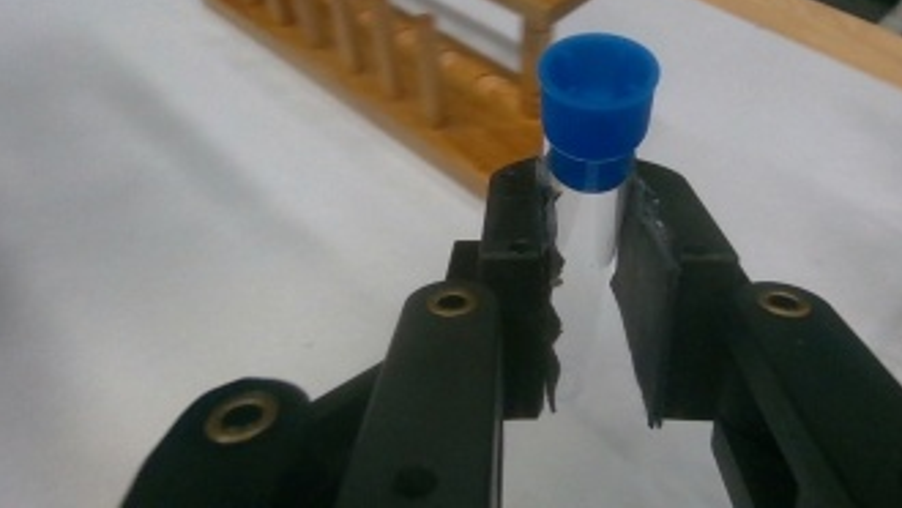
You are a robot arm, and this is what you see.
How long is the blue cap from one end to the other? Approximately 2.0 cm
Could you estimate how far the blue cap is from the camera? Approximately 6.9 cm
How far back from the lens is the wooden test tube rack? Approximately 32.9 cm
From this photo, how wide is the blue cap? Approximately 1.2 cm
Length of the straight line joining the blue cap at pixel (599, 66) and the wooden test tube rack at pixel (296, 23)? Approximately 30.2 cm
